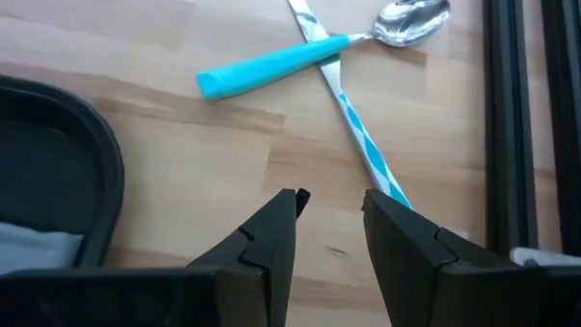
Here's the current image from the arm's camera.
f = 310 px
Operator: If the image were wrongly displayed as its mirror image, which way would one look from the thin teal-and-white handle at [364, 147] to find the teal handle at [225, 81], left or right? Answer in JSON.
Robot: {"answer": "right"}
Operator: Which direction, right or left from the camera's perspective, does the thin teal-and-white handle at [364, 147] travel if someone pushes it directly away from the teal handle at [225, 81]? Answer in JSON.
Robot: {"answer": "right"}
